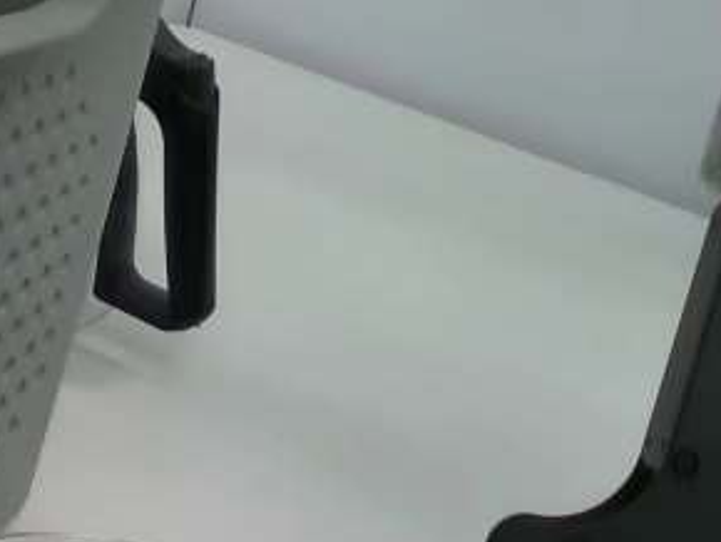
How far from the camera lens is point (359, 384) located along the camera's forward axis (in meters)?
0.55

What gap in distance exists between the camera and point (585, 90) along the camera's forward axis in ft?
2.90

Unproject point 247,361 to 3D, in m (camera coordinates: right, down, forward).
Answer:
(-0.040, 0.032, 0.538)

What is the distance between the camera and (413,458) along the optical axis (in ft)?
1.66

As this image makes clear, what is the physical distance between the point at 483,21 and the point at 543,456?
0.42 metres

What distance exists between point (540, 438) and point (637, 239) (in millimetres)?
273

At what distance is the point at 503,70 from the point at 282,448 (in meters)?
0.46

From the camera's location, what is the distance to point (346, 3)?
91.8 centimetres

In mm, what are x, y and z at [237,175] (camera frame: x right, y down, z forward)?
(-58, -45, 718)

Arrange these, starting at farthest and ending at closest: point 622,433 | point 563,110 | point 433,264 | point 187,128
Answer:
point 563,110, point 433,264, point 622,433, point 187,128

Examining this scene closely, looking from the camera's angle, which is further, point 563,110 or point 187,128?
point 563,110

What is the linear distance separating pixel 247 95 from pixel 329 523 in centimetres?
42.6

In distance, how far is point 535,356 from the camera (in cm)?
61.4

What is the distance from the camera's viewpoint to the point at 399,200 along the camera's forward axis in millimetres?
748

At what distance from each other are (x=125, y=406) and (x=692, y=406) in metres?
0.27

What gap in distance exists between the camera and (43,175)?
0.32m

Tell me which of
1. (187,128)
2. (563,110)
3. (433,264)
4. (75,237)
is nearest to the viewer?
(75,237)

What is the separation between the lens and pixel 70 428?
46.2 centimetres

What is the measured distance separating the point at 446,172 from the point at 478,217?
2.30 inches

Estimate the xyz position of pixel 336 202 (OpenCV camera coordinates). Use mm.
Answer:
(-11, -33, 719)

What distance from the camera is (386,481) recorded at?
488 mm

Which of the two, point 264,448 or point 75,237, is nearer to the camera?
point 75,237
